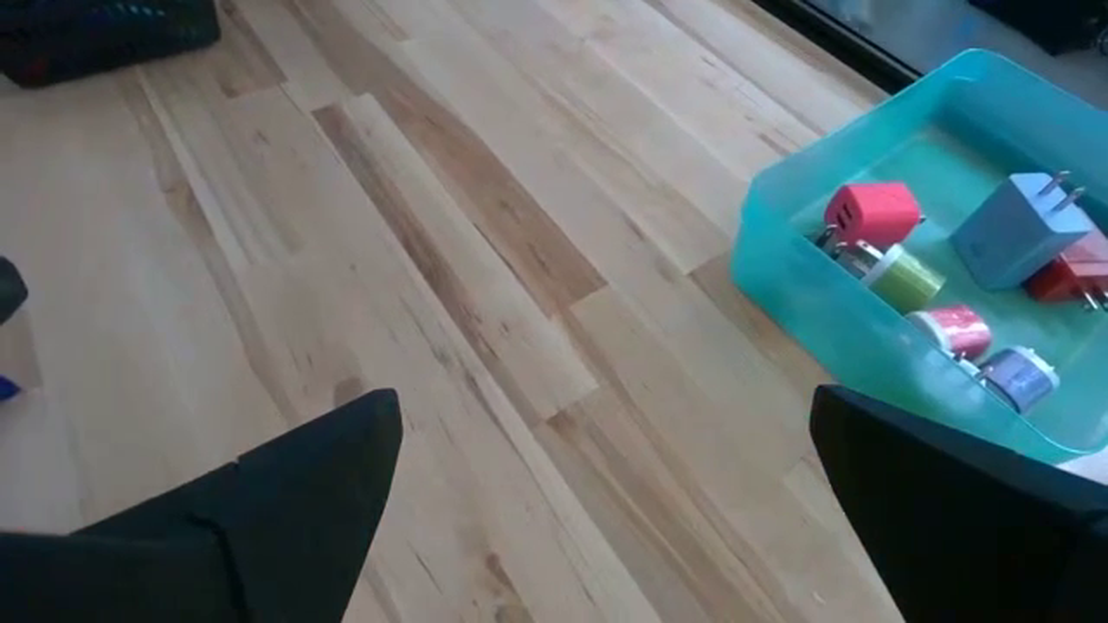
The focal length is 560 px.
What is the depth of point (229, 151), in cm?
36.0
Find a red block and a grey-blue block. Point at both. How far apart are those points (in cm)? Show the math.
Red block: pixel (875, 215), depth ~ 33.2 cm
Grey-blue block: pixel (1029, 222), depth ~ 31.6 cm
Gap across the image ~ 8.1 cm
Depth gap = 33.2 - 31.6 = 1.6 cm
Distance = sqrt(gap across the image**2 + depth gap**2) = sqrt(8.1**2 + 1.6**2) = 8.3 cm
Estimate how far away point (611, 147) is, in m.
0.395
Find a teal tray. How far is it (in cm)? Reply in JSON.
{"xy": [982, 123], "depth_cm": 40.7}
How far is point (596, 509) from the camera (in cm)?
25.8
